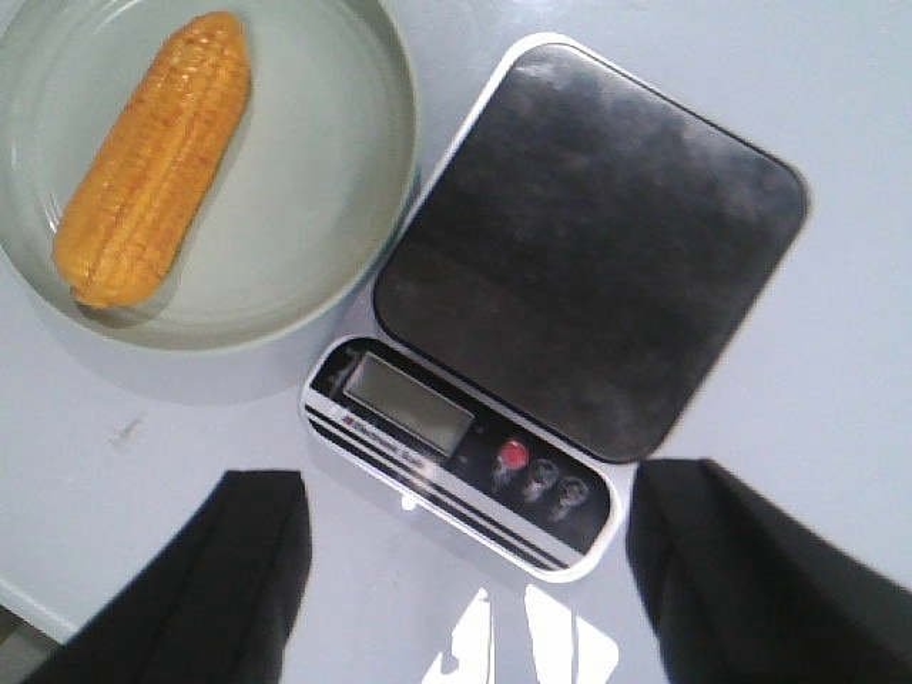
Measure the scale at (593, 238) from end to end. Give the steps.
Physical span ~ 19.7 cm
Opposite edges: (429, 508), (674, 103)
Span in pixels = sqrt((674 - 429)**2 + (508 - 103)**2) = 473 px
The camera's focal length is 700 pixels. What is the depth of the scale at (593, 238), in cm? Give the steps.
Depth = focal length * physical span / span in pixels = 700 * 19.7 / 473 = 29.2 cm
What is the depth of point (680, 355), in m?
0.284
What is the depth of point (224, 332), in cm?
30.9
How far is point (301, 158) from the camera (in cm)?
32.7
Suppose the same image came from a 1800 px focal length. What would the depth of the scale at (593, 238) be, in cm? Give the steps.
Depth = focal length * physical span / span in pixels = 1800 * 19.7 / 473 = 75.0 cm
